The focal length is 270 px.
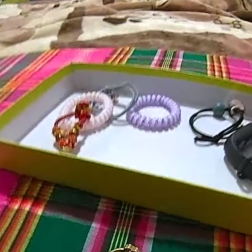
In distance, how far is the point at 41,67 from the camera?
40.6cm

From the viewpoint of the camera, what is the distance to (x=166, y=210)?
0.163m

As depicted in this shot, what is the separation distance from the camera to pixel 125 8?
104.7 centimetres

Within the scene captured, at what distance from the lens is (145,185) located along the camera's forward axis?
0.514ft

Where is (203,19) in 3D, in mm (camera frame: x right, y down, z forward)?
(273, -398, 907)

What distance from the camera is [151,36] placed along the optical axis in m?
0.689

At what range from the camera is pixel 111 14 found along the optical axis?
96.9cm

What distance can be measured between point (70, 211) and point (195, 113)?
0.487 ft

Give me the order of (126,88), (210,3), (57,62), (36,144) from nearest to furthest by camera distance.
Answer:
(36,144) < (126,88) < (57,62) < (210,3)

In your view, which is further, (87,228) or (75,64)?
(75,64)

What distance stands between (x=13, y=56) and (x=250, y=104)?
1.356 ft

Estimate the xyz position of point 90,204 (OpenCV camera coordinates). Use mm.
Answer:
(-24, 52, 175)

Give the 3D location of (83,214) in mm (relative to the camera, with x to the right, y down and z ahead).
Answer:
(-28, 57, 169)

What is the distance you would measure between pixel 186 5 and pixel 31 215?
1.068 meters

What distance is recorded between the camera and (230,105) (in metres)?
0.255

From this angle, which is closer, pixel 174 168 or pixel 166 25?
pixel 174 168

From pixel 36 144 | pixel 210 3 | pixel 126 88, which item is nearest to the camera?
pixel 36 144

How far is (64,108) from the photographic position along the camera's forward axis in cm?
26.1

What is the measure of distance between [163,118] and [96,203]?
0.101 metres

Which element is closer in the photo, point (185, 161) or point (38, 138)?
point (185, 161)

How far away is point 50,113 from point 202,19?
0.803 m

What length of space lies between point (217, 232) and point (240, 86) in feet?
0.516

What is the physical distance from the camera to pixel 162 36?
68.8 cm
